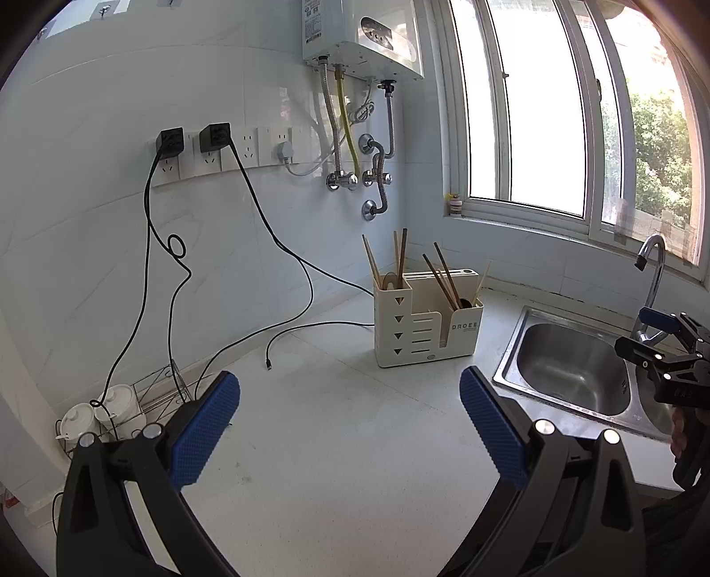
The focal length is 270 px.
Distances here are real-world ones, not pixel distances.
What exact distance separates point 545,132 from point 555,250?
414 mm

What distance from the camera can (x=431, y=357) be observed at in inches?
20.68

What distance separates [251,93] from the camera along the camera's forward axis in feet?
1.387

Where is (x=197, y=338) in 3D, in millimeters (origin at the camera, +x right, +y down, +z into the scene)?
(-322, 85, 504)

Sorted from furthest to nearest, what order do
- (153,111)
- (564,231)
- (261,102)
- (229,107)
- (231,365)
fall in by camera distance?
1. (564,231)
2. (231,365)
3. (261,102)
4. (229,107)
5. (153,111)

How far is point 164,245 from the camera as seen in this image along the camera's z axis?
406 mm

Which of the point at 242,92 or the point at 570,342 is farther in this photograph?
the point at 570,342

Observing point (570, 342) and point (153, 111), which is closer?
point (153, 111)

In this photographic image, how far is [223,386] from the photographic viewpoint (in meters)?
0.096

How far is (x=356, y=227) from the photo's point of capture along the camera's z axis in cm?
78.4

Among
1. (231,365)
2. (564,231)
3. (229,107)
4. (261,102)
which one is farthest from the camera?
(564,231)

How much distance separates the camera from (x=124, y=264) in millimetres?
355

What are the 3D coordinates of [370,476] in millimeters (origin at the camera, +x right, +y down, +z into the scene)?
(27, 248, 319)

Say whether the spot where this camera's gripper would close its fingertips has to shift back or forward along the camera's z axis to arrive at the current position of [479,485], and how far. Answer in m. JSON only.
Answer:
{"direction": "forward", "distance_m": 0.147}

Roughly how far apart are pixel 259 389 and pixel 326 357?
0.159 m

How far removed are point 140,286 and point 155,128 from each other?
0.947 feet

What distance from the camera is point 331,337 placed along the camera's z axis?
645mm

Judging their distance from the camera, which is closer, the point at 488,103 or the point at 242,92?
the point at 242,92

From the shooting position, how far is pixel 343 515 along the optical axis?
26.5 centimetres

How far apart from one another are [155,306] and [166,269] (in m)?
0.075

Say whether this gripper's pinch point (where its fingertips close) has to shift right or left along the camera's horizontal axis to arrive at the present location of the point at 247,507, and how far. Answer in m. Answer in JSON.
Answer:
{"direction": "left", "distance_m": 0.141}

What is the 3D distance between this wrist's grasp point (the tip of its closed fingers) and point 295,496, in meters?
0.293

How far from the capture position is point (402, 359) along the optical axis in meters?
0.521

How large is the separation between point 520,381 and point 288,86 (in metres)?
0.816

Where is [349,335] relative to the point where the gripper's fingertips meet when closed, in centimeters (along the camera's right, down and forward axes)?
(-0.4, 5.6, 51.9)

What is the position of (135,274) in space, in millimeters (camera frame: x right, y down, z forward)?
(-388, -41, 376)

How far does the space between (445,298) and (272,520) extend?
1.588ft
